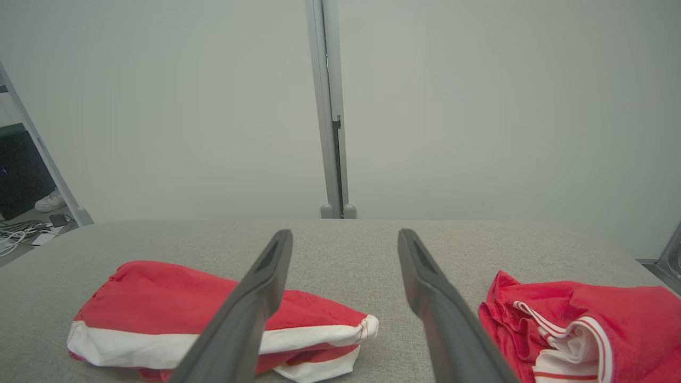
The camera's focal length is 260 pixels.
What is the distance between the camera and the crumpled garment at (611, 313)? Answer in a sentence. The crumpled garment at (611, 313) has a depth from the camera of 20.9 cm.
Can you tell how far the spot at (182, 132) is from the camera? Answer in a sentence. The z-distance from the camera to the spot at (182, 132) is 78.4 cm.
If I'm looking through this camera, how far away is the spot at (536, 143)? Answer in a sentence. The distance between the lens and the spot at (536, 143) is 65.3 cm.
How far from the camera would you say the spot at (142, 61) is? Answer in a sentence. Relative to the camera, the spot at (142, 61) sits at a depth of 69.9 cm.
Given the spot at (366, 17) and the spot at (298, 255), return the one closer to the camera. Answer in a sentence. Of the spot at (366, 17) and the spot at (298, 255), the lower depth value goes to the spot at (298, 255).
